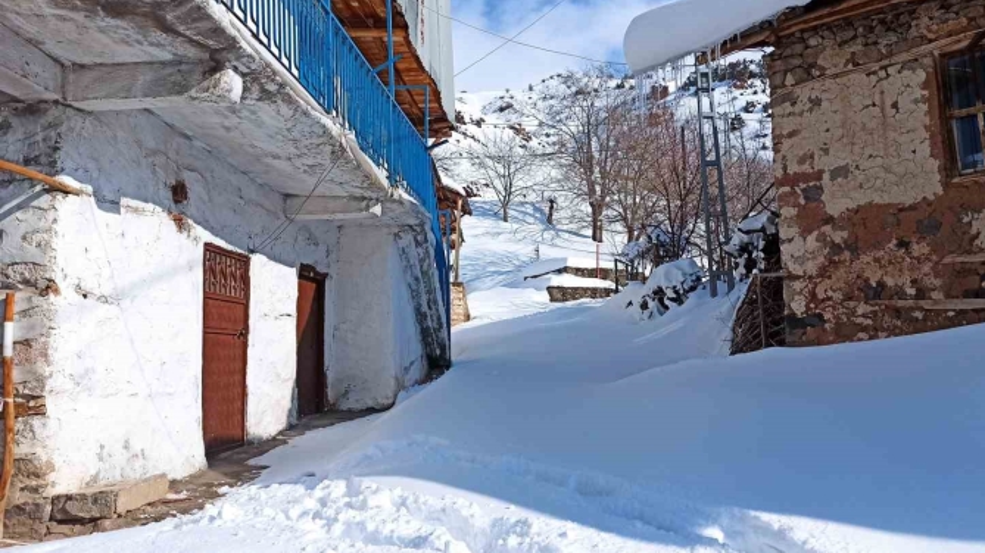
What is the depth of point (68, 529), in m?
4.145
